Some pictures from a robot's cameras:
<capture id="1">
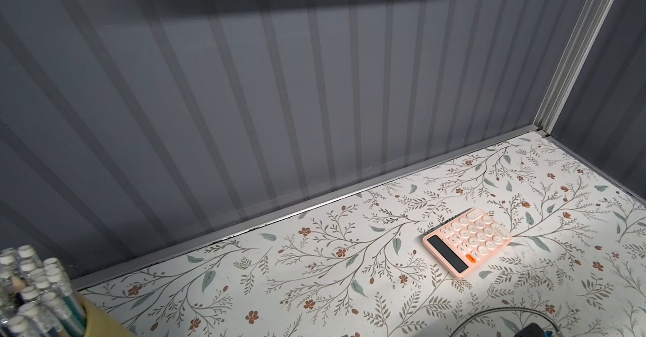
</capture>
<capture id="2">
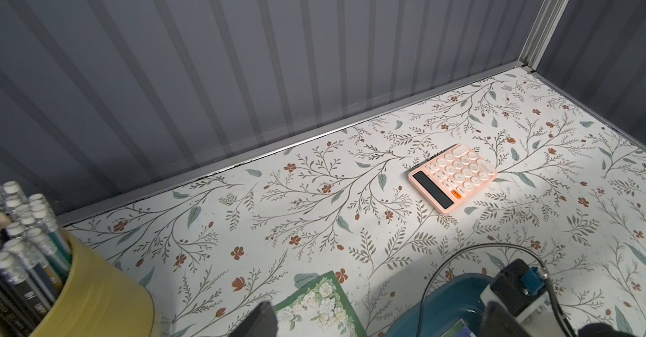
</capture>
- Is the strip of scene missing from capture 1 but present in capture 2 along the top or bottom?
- Bottom
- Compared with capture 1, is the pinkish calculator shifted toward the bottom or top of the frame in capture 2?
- Top
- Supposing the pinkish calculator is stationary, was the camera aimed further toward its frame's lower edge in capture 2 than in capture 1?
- Yes
